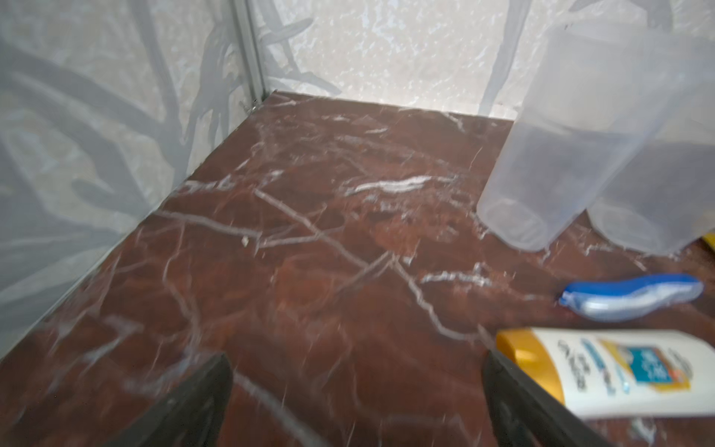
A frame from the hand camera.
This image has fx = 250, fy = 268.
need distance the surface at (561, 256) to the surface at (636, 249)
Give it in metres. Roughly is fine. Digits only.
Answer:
0.07
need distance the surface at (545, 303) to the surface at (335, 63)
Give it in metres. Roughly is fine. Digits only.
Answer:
0.41
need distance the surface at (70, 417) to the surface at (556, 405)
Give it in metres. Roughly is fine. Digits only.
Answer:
0.22
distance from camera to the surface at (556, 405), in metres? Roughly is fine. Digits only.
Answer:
0.07
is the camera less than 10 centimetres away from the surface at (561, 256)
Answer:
No
